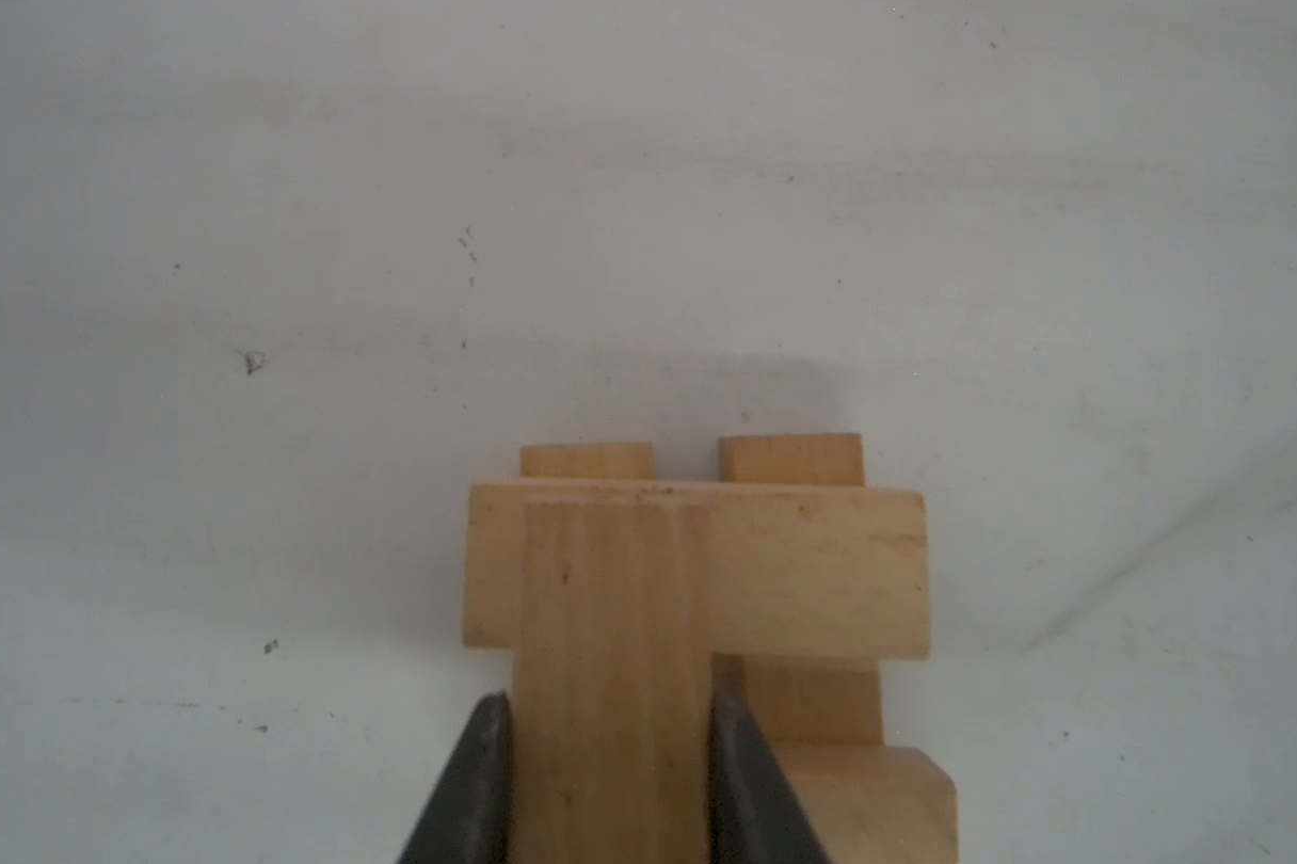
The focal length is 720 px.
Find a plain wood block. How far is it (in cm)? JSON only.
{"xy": [611, 696], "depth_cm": 8.2}
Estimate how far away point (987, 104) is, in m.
0.158
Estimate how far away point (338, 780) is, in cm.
13.7
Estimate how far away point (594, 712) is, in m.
0.082
